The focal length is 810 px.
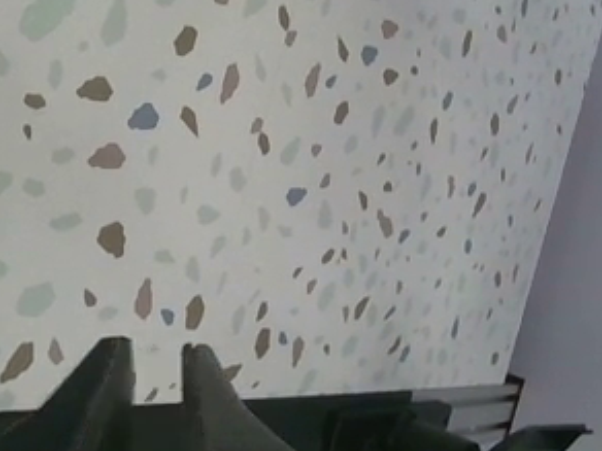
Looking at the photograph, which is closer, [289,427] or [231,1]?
[231,1]

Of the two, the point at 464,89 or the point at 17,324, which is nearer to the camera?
the point at 17,324

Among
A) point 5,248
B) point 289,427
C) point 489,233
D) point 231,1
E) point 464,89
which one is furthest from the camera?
point 489,233

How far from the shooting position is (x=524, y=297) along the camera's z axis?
850 millimetres

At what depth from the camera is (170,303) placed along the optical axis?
0.401 meters

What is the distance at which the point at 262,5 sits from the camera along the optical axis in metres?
0.408

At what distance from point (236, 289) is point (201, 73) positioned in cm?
12.5

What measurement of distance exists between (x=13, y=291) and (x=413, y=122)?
33.1 centimetres

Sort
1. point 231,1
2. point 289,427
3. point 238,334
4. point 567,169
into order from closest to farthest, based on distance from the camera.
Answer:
1. point 231,1
2. point 238,334
3. point 289,427
4. point 567,169

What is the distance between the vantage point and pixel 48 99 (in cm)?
31.2

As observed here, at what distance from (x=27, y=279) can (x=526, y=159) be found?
0.548 meters

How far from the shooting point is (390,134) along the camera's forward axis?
0.544 m

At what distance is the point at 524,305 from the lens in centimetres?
85.5

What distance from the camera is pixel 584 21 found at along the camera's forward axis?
0.803m

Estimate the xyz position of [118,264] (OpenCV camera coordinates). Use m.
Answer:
(-0.085, 0.018, 0.365)

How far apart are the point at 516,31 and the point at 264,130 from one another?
33.0 cm

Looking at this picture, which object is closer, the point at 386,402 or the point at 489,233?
the point at 386,402

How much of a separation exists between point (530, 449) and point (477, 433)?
27.3 centimetres

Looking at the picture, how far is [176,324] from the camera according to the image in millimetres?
408

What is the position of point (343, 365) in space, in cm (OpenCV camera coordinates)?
(2.8, 9.7, 56.5)

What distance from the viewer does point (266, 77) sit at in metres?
0.425

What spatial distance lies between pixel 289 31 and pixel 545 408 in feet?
1.933

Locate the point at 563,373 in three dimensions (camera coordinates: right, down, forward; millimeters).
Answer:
(267, 153, 865)
